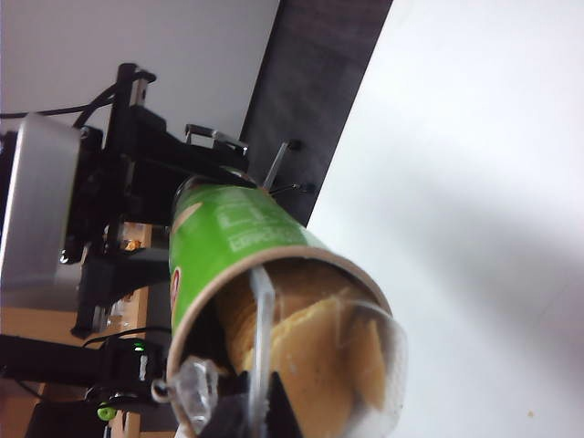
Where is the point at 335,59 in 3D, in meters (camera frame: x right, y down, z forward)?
(0.198, -0.821, 2.162)

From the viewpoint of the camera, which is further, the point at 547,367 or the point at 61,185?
the point at 547,367

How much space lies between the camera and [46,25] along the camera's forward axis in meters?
2.270

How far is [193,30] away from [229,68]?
318 millimetres

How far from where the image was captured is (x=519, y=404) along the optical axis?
252 mm

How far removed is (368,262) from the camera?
0.427 m

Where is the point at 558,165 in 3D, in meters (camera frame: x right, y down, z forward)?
(0.163, -0.032, 0.259)

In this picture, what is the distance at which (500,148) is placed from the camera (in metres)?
0.302

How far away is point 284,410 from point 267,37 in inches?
118.22

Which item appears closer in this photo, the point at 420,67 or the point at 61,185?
the point at 61,185

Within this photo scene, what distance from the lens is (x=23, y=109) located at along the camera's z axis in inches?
94.14

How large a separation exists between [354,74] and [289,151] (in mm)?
716

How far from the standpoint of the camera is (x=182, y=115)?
2.787m

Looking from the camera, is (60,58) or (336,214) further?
(60,58)

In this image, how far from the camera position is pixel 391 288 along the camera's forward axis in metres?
0.385

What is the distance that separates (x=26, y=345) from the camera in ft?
1.366

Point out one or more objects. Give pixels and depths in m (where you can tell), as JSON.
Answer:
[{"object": "dark panel", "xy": [316, 82], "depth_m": 2.332}, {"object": "container", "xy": [370, 355]}, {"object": "chips", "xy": [310, 351]}]

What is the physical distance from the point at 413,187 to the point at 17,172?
30.8 cm
